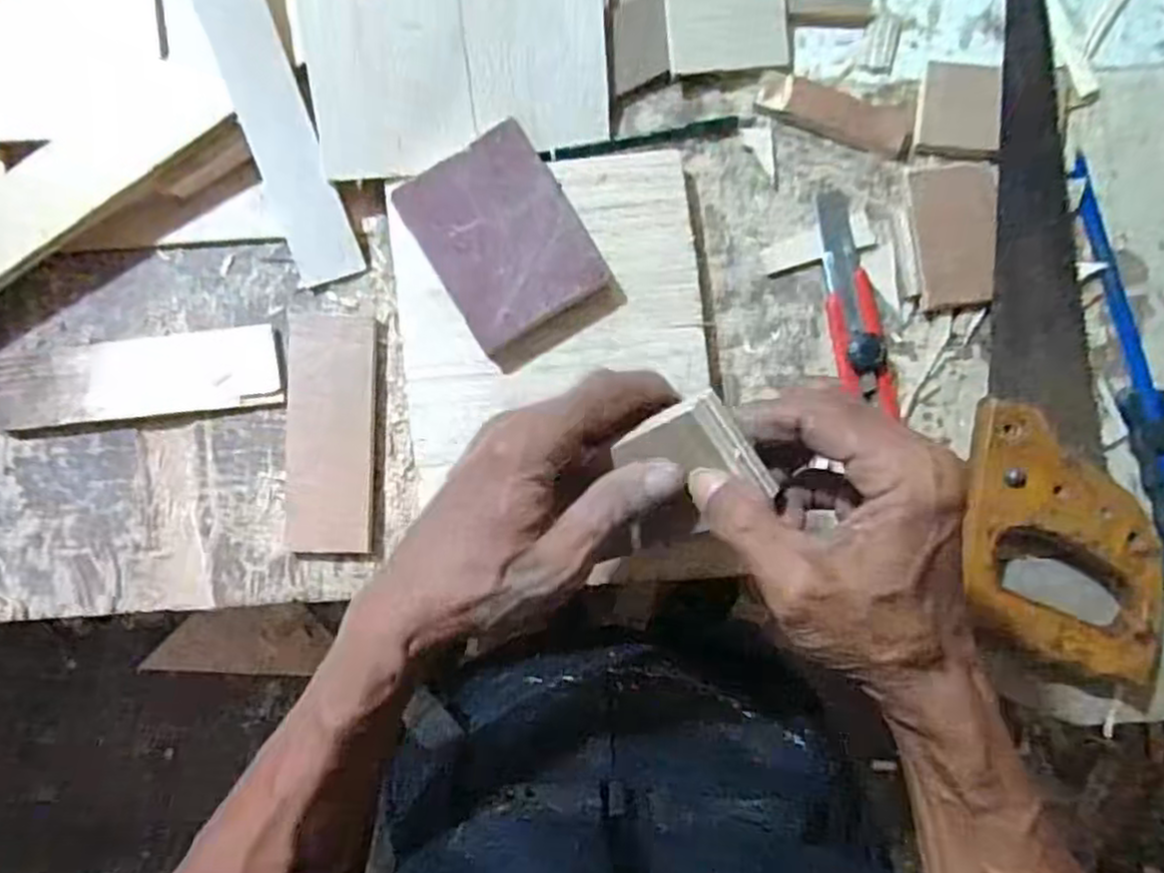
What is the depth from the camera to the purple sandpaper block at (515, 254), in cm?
40.3
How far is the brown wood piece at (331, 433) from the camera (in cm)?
42.5
